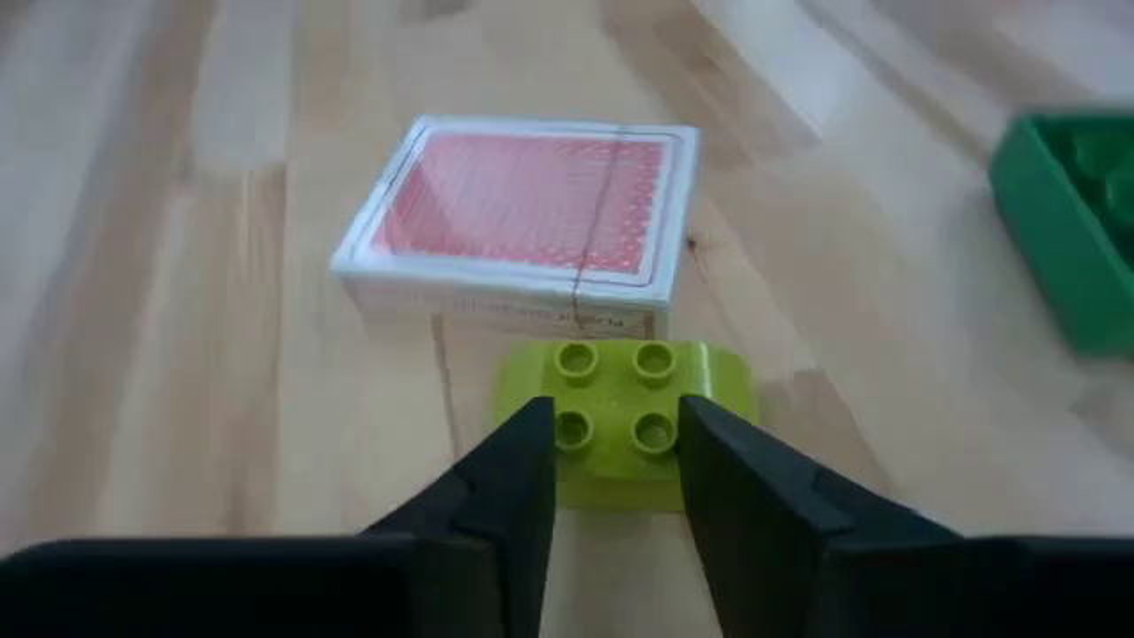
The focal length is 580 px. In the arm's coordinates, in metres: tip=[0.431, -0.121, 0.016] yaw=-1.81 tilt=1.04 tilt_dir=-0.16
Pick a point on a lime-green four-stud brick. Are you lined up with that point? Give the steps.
Lime-green four-stud brick: at (619, 417)
Spot straight below the gripper: (624, 432)
Error right in the image ≈ -0.001 m
Error up in the image ≈ 0.003 m
Image right, in the arm's axes = (cos(yaw), sin(yaw)) = (cos(-1.81), sin(-1.81)) = (-0.237, -0.972)
Image up, in the arm's axes = (-sin(yaw), cos(yaw)) = (0.972, -0.237)
Move = error right × image right + error up × image up = -0.001 × (-0.237, -0.972) + 0.003 × (0.972, -0.237) = (0.003, 0.000) m
New position = tip + move = (0.431, -0.121) + (0.003, 0.000) = (0.434, -0.121) m
Distance to move = √(0.003² + 0.000²) = 0.003 m
Lined up (within 0.02 m)? 0.003 < 0.02, so yes
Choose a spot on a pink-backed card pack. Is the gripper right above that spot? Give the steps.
Pink-backed card pack: at (523, 224)
Spot straight below the gripper: (624, 432)
Error right in the image ≈ -0.023 m
Error up in the image ≈ 0.064 m
Image right, in the arm's axes = (cos(yaw), sin(yaw)) = (cos(-1.81), sin(-1.81)) = (-0.237, -0.972)
Image up, in the arm's axes = (-sin(yaw), cos(yaw)) = (0.972, -0.237)
Move = error right × image right + error up × image up = -0.023 × (-0.237, -0.972) + 0.064 × (0.972, -0.237) = (0.068, 0.007) m
New position = tip + move = (0.431, -0.121) + (0.068, 0.007) = (0.499, -0.114) m
Distance to move = √(0.068² + 0.007²) = 0.068 m
Lined up (within 0.02 m)? 0.068 ≥ 0.02, so no
